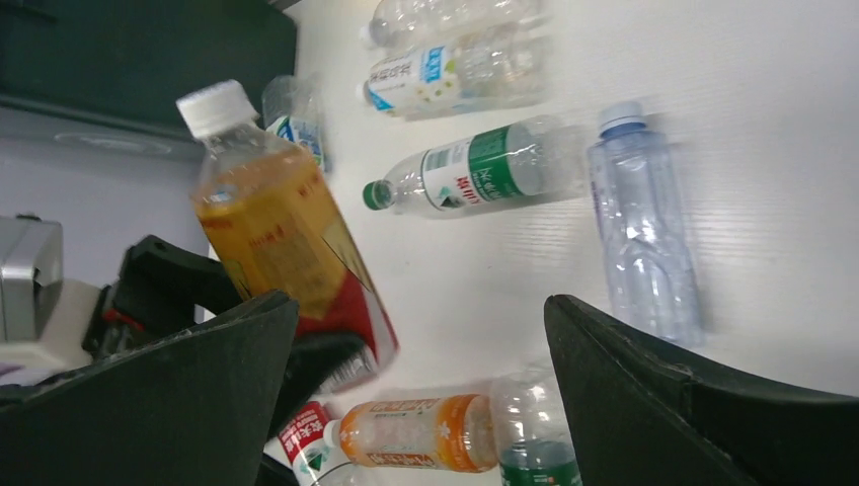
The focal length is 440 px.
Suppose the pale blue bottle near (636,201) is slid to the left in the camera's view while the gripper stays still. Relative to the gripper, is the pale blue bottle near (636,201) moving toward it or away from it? toward it
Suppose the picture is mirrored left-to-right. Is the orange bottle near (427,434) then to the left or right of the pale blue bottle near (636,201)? right
